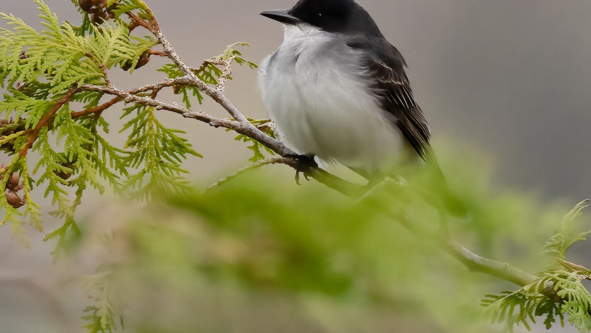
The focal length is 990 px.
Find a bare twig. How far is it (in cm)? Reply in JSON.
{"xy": [275, 144], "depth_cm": 48.3}
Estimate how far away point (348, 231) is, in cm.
30.6
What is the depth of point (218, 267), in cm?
30.4
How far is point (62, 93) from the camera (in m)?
0.44
